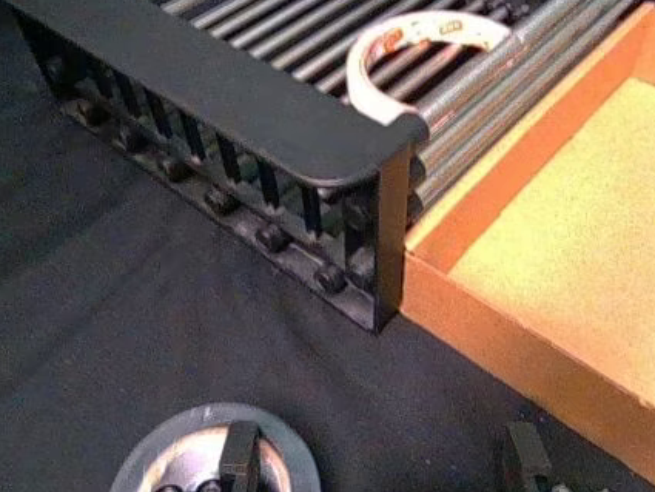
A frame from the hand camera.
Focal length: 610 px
Prompt: how far away is the dull grey-silver duct tape roll located at 298,474 from the camera in this shot
Response: 17.2 cm

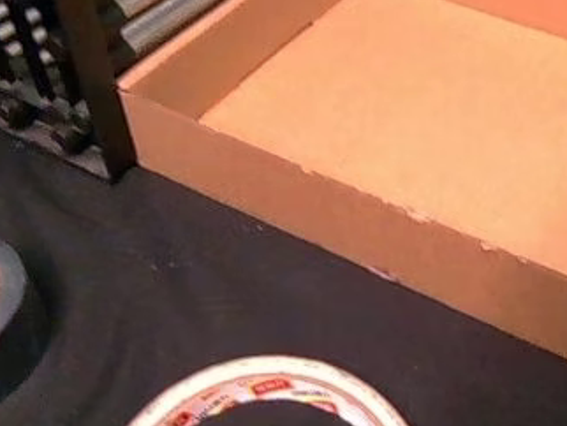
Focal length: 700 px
Prompt: how far away is the spot at pixel 405,261 from the camera in this shot
Response: 23.2 cm

